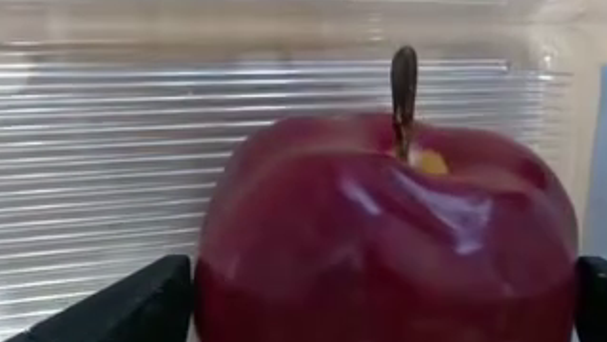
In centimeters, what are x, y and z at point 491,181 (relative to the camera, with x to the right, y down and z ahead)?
(2.9, 0.2, 9.4)

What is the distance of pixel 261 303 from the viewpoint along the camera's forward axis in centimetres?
8.9

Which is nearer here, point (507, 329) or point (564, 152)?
point (507, 329)

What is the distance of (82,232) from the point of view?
141 millimetres

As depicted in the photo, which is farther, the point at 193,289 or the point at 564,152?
the point at 564,152

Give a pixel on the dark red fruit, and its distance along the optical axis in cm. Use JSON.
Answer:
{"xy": [385, 327], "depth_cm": 8.7}

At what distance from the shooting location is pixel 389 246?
87 millimetres

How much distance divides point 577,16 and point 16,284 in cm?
16.1

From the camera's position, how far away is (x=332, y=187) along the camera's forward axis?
0.290ft

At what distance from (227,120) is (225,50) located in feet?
0.053

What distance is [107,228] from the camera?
0.143m

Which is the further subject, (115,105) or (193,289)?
(115,105)

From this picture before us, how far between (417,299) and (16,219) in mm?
94

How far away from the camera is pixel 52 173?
0.136 meters

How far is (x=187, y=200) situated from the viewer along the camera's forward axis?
0.481ft

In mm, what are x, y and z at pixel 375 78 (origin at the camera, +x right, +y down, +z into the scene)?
(18, -23, 154)

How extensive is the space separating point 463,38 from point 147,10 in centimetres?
8.0

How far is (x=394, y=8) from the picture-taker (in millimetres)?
153
